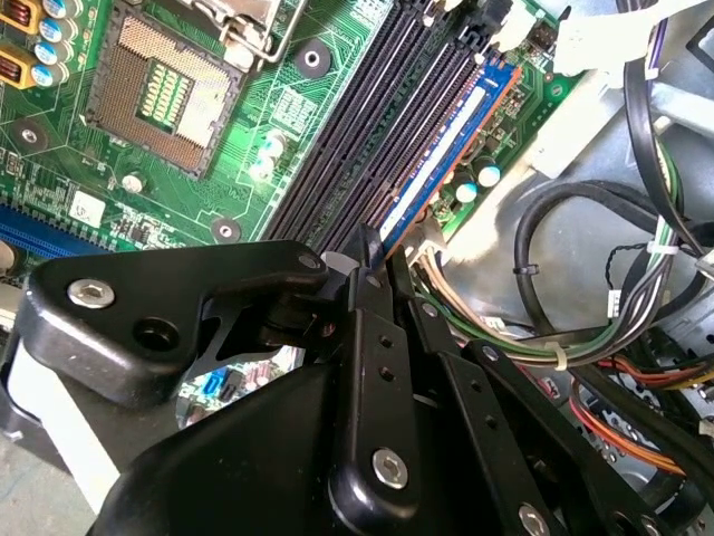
[request] How far is the point at column 264, row 164 away from the latch @ column 480, row 58? (Unit: centimetres)
[reply] 8.1 cm
[request] Which is nearer in depth, the point at column 44, row 40 or the point at column 356, row 513?
[reply] the point at column 356, row 513
[request] What's the z-distance of the latch @ column 480, row 58 from the camera? (Unit: centimetres)
[reply] 13.8 cm
[request] what depth is the point at column 264, row 164 at
(Unit: centimetres)
[reply] 16.2 cm
[request] I want to know how far the point at column 646, row 355 is from the camera. (Unit: centimetres)
[reply] 17.8 cm
[request] How far is the point at column 133, row 287 located from the point at column 646, row 355? (Unit: centimetres)
[reply] 19.0 cm
